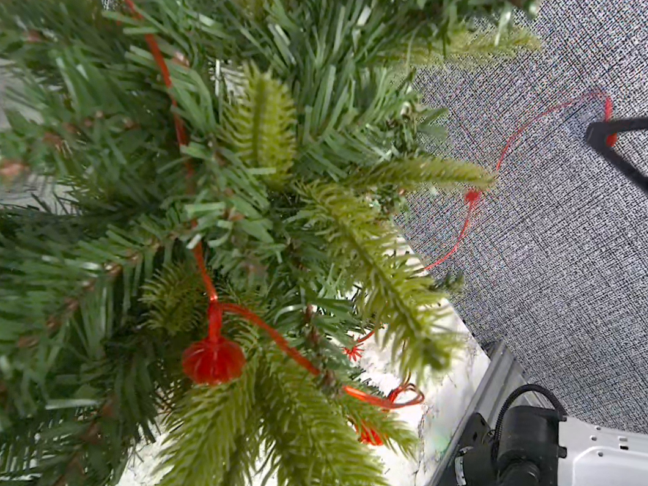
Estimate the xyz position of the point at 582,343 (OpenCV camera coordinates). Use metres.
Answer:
(0.463, 0.167, 0.670)

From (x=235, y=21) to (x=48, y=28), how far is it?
6.2 cm

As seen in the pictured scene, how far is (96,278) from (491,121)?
659 mm

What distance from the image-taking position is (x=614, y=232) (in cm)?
60.0

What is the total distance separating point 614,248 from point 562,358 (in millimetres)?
216

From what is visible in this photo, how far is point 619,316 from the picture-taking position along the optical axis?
624 mm

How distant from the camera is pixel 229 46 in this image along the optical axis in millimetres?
161

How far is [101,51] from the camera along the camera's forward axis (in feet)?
0.514

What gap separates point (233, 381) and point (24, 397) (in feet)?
0.208

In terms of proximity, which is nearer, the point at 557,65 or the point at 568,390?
the point at 557,65

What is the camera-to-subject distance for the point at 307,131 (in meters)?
0.142

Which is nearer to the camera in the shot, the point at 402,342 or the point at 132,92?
the point at 402,342

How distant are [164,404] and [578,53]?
0.677 m

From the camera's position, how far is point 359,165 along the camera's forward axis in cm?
15.0

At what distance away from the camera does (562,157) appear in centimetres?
61.9

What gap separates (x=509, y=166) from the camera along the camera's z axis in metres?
0.670

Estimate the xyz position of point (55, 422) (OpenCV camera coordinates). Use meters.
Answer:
(-0.089, 0.057, 0.145)

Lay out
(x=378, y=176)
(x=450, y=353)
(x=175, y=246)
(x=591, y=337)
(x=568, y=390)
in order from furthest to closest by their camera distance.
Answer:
(x=568, y=390) → (x=591, y=337) → (x=175, y=246) → (x=378, y=176) → (x=450, y=353)

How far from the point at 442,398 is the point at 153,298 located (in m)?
0.535

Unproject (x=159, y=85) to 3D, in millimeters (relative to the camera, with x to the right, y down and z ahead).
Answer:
(-56, -50, 155)

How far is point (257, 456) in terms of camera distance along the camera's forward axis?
0.152 meters

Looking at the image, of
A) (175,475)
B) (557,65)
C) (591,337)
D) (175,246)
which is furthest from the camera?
(591,337)

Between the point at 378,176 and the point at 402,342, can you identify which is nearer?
the point at 402,342
